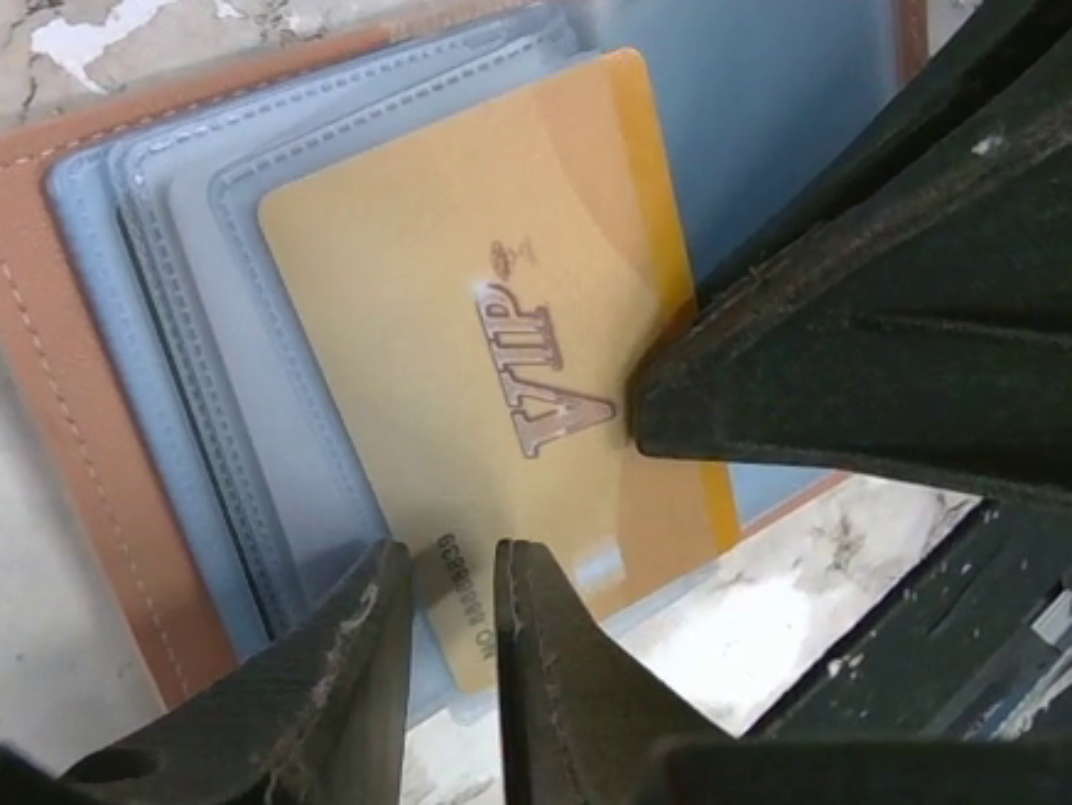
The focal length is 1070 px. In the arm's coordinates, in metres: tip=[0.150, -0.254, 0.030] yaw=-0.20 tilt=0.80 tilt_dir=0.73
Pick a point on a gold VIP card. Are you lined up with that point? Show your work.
Gold VIP card: pixel (482, 251)
Spot straight below the gripper: (436, 549)
Error right in the picture ≈ 0.007 m
Error up in the picture ≈ 0.043 m
Picture right, in the arm's axes = (cos(yaw), sin(yaw)) = (cos(-0.20), sin(-0.20)) = (0.980, -0.199)
Picture up, in the arm's axes = (-sin(yaw), cos(yaw)) = (0.199, 0.980)
Move = error right × picture right + error up × picture up = 0.007 × (0.980, -0.199) + 0.043 × (0.199, 0.980) = (0.015, 0.041) m
New position = tip + move = (0.150, -0.254) + (0.015, 0.041) = (0.165, -0.213) m
Length of the move = √(0.015² + 0.041²) = 0.044 m
Lined up (within 0.02 m)? 0.044 ≥ 0.02, so no
